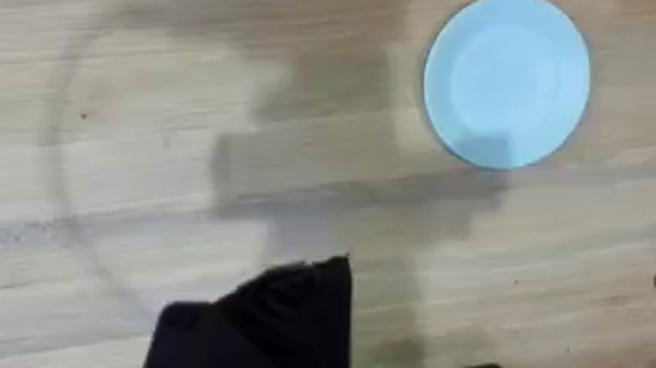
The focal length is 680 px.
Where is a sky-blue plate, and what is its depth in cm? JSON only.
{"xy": [509, 79], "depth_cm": 45.8}
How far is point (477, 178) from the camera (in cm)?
47.7
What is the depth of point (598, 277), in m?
0.507
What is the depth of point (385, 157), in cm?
46.5
